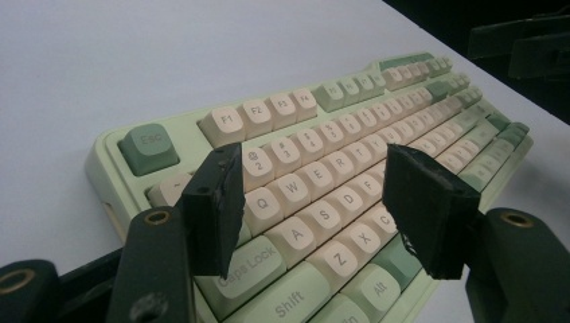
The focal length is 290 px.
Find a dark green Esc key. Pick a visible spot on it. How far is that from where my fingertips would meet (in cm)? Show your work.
Where the fingertips would meet: at (310, 167), depth ≈ 11.2 cm
Dark green Esc key: at (147, 147), depth ≈ 11.8 cm
Forward = object depth - fingertip depth = 11.8 - 11.2 = 0.6 cm
Right of the fingertips ≈ -6.6 cm
Down from the fingertips ≈ -0.8 cm
Total distance = √(forward² + right² + down²) = √(0.6² + (-6.6)² + (-0.8)²) = 6.7 cm
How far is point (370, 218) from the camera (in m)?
0.144
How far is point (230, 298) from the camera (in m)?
0.098
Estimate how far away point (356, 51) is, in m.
0.356
